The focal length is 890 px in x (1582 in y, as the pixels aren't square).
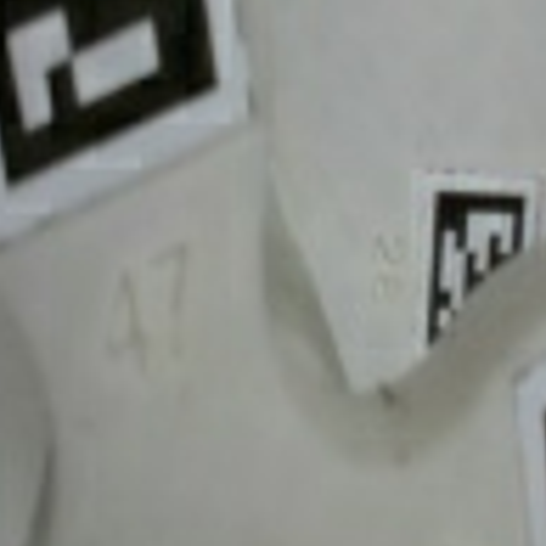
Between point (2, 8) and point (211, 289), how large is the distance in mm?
24

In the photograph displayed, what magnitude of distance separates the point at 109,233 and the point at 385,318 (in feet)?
0.412

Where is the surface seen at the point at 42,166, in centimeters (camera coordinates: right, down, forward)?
(-2.1, -0.5, 8.0)

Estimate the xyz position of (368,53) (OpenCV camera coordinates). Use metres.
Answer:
(0.020, -0.026, 0.191)

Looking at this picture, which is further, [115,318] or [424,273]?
[424,273]

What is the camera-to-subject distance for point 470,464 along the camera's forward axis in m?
0.089

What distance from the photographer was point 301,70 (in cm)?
19.0

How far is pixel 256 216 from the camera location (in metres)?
0.083

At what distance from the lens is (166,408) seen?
84 millimetres

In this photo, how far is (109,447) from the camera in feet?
0.277

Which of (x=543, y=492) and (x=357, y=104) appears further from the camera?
(x=357, y=104)

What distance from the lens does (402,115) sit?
0.194m

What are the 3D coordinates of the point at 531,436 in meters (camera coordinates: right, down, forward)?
(0.026, 0.009, 0.089)

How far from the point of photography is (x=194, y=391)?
84 millimetres

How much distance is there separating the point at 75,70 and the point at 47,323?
1.4 cm

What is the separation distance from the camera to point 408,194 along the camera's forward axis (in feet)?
0.645

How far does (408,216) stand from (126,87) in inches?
4.94

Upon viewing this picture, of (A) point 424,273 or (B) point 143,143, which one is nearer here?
(B) point 143,143

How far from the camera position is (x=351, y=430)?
9.0 centimetres

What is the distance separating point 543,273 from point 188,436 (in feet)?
0.126
